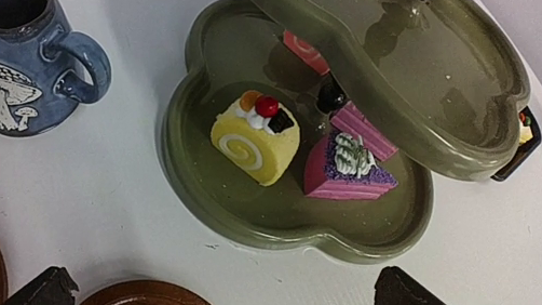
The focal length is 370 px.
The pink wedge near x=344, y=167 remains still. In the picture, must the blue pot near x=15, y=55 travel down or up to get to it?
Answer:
down
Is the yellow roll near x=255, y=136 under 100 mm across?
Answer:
Yep.
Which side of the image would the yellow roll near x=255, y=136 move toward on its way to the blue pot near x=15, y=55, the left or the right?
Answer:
left
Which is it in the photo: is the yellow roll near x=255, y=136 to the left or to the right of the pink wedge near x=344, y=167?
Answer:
left
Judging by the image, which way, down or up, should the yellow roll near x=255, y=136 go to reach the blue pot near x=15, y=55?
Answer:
up
